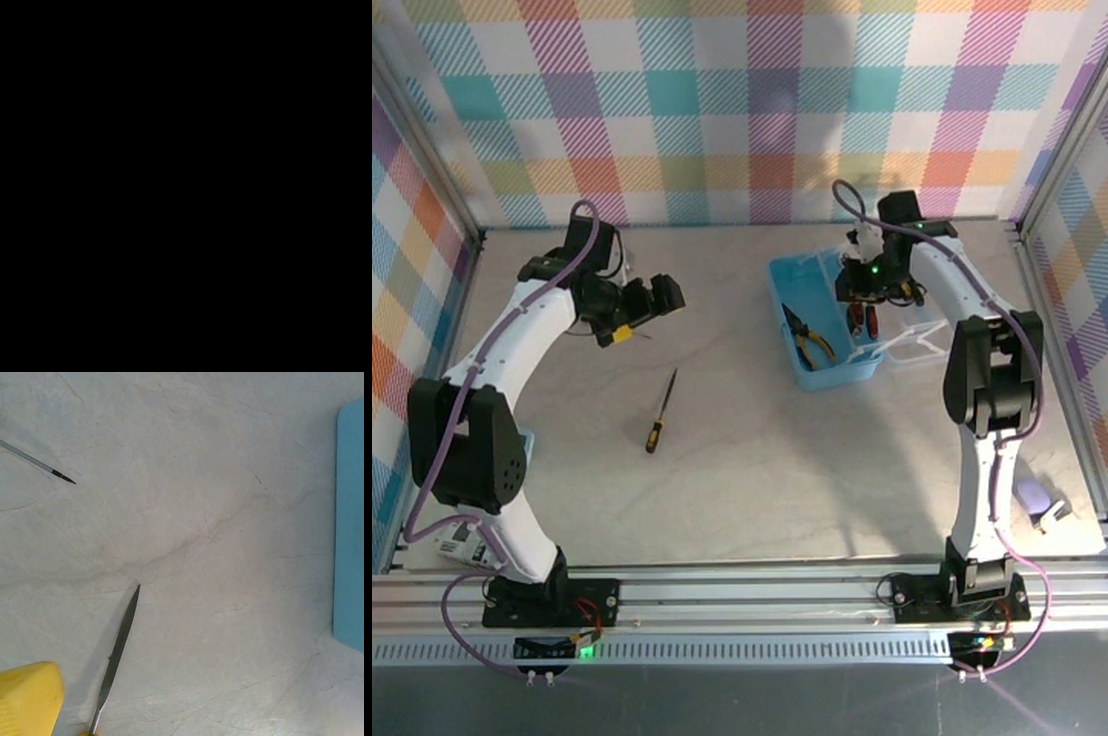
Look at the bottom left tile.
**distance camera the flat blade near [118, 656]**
The flat blade near [118, 656] sits about 0.229m away.

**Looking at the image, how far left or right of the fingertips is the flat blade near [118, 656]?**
Probably 0.072m left.

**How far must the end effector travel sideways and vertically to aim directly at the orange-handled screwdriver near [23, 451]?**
0.116m left and 0.052m up.

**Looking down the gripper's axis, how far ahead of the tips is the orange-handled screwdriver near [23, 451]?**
Still 0.127m.

